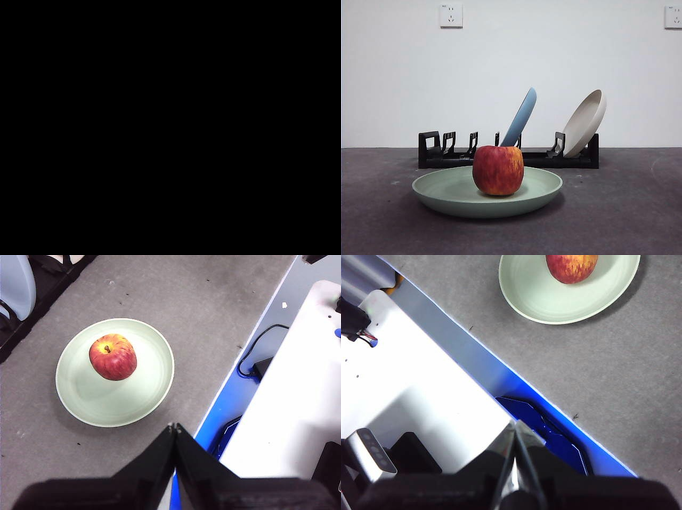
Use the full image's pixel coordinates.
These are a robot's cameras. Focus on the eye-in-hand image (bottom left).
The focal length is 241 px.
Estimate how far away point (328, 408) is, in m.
0.389
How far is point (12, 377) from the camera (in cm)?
44.4
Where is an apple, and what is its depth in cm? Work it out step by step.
Location: (113, 356)
Edge pixels: (103, 336), (122, 379)
Apparent span = √((122 - 103)² + (379 - 336)²) = 47 px
Actual span ≈ 7.5 cm
Depth = focal length · actual span / apparent span = 241 · 7.5 / 47 = 38.5 cm
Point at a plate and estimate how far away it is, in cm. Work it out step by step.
Location: (143, 393)
Edge pixels: (55, 373), (173, 373)
Apparent span = 173 - 55 = 118 px
Actual span ≈ 20.1 cm
Depth = focal length · actual span / apparent span = 241 · 20.1 / 118 = 41.1 cm
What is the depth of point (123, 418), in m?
0.396
